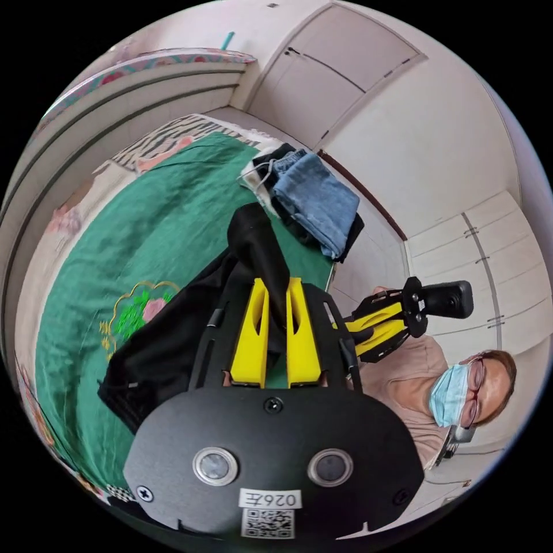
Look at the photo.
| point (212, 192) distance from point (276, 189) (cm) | 27 |
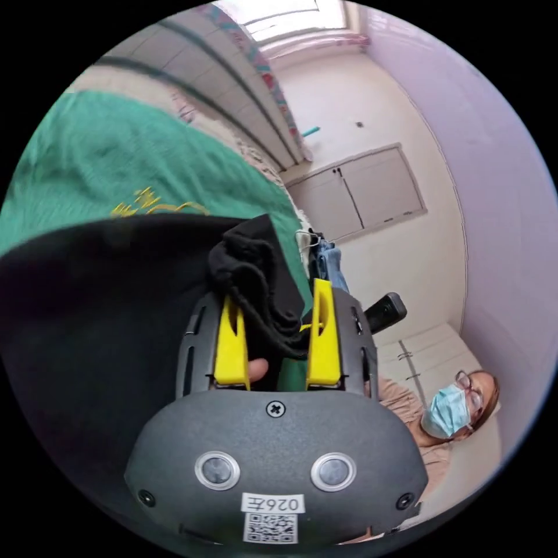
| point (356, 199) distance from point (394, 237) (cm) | 112 |
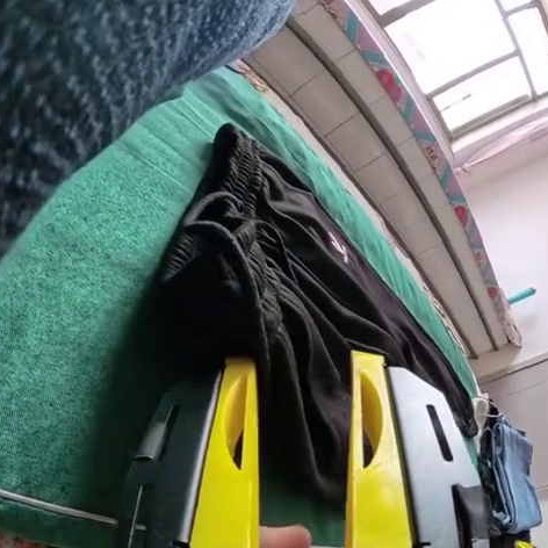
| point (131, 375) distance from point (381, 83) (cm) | 188 |
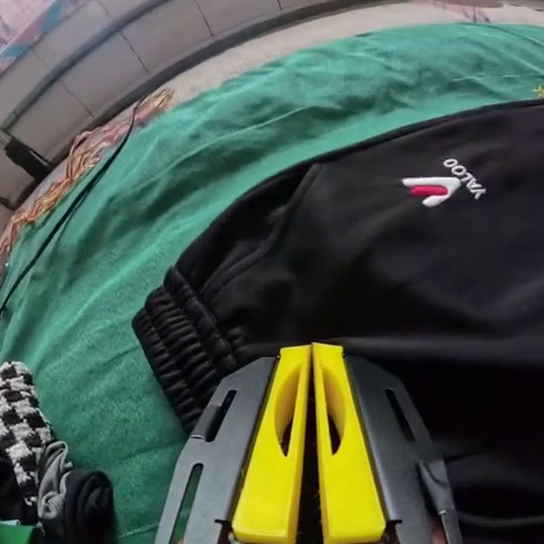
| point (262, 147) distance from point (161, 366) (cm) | 31 |
